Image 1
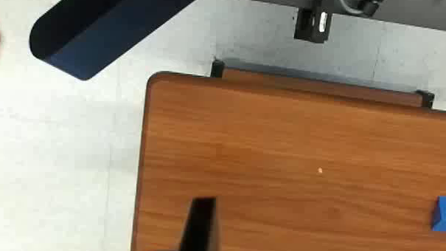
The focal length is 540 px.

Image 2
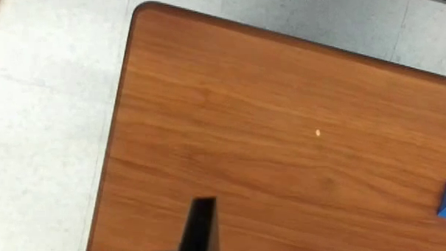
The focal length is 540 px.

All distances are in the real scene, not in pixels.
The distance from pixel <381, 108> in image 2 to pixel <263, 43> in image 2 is 127 mm.
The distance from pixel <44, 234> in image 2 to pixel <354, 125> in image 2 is 1130 mm.
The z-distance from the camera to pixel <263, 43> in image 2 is 506 mm.
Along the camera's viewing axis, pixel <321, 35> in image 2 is 1241 mm out.
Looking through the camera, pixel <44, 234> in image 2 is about 1434 mm away.
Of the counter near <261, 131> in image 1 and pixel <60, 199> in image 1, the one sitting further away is pixel <60, 199> in image 1.
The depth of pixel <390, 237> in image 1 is 588 mm.
